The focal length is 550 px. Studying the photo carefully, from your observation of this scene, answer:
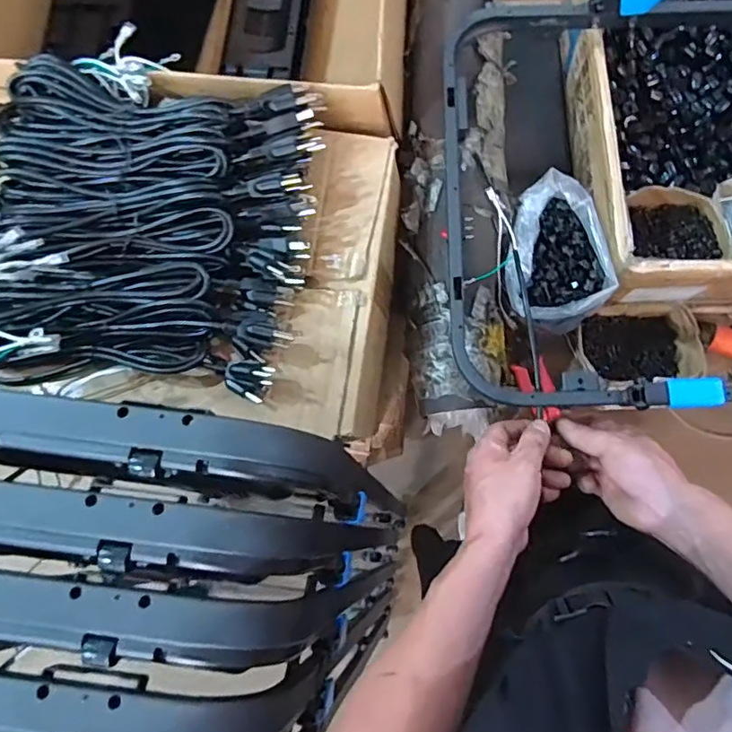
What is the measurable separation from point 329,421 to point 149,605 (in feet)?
0.688

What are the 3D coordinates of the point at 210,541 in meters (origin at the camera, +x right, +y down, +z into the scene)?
(-0.113, 0.130, 0.464)

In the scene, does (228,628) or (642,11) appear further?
(642,11)

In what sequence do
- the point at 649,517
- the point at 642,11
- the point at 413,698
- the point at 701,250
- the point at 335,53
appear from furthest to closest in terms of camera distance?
the point at 335,53 > the point at 701,250 > the point at 642,11 > the point at 649,517 > the point at 413,698

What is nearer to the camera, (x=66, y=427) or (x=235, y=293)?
(x=66, y=427)

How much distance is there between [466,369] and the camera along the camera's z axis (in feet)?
1.915

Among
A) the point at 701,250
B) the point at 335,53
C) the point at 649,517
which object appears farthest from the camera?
the point at 335,53

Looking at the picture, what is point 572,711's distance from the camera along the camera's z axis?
346 millimetres

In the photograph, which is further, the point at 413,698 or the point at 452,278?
the point at 452,278

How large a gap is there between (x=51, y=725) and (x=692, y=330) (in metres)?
0.780

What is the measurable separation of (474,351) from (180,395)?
1.034ft

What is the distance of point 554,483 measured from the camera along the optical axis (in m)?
0.582

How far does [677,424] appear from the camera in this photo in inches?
53.95

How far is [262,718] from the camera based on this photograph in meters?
0.500

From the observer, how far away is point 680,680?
1.090 ft

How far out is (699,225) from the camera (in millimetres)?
700

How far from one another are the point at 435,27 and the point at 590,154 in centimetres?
26.6

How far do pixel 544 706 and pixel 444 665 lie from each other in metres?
0.096

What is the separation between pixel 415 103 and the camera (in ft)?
2.235

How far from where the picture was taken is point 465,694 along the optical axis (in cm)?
45.1

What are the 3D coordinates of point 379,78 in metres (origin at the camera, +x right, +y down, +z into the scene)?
(0.018, -0.318, 0.571)

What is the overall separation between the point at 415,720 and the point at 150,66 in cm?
66.2

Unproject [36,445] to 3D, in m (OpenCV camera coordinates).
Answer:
(-0.245, 0.055, 0.473)
